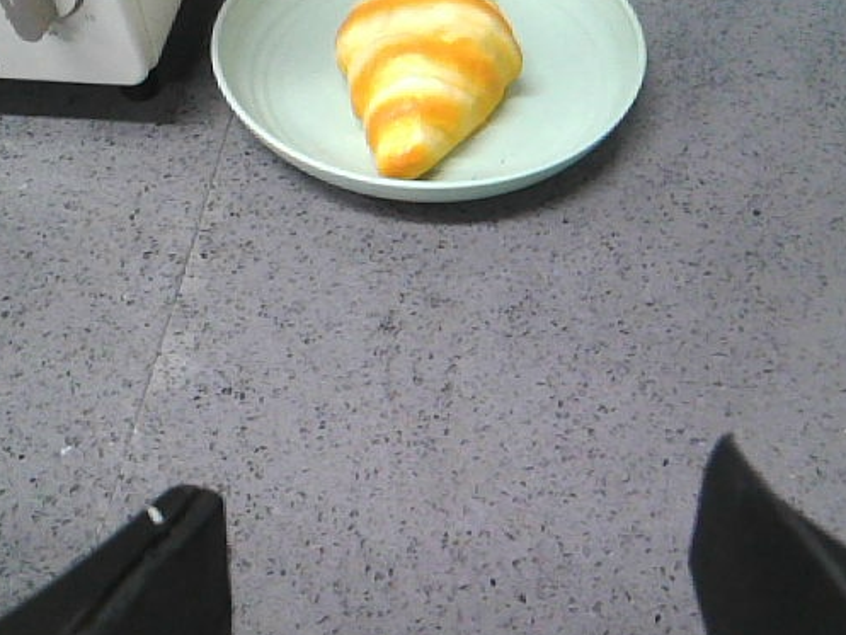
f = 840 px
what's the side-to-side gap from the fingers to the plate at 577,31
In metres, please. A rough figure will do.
right by 0.06 metres
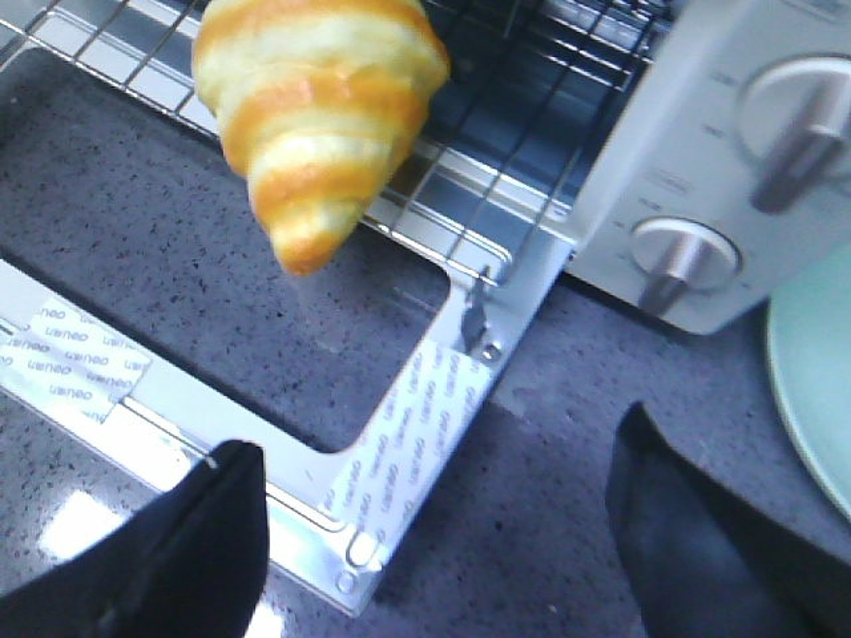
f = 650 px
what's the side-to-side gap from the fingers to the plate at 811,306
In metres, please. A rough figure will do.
right by 0.17 metres
